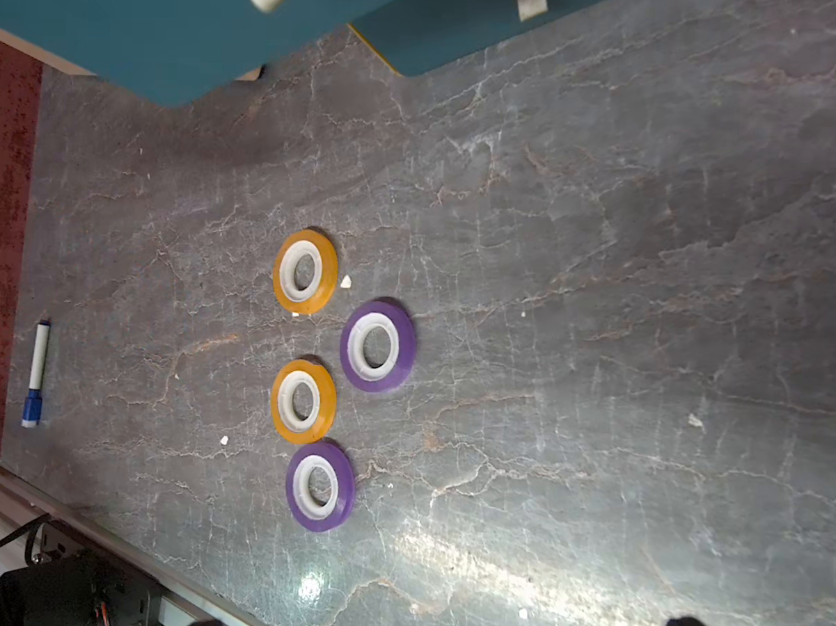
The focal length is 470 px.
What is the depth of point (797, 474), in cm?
19.3
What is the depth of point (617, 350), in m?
0.23
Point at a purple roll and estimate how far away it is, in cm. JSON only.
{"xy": [385, 316], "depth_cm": 28.9}
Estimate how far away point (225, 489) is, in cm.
36.6
